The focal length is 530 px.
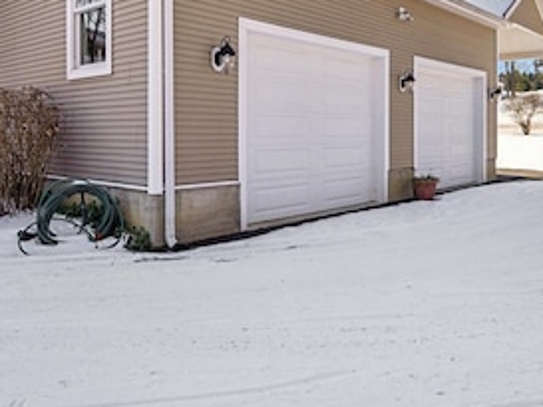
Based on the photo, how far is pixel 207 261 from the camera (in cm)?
534

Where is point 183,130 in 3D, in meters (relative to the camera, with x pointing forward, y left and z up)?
(5.84, 0.92, 0.82)

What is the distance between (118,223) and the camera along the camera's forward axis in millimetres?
6141

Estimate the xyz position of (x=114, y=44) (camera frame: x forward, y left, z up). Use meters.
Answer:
(6.13, 1.76, 1.84)

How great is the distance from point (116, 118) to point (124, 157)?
0.48m

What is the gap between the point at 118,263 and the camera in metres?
5.29

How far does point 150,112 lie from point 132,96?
1.47 ft

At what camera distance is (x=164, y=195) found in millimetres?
5784

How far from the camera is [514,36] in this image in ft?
40.8

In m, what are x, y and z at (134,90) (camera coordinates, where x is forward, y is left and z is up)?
(5.91, 1.47, 1.27)

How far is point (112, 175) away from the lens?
6.41 metres

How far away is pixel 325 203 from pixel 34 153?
3824 mm

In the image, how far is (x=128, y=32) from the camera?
5901 millimetres

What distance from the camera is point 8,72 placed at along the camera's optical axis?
8.51 metres

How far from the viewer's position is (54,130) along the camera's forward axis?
275 inches

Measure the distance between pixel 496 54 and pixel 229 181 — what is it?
26.5 ft
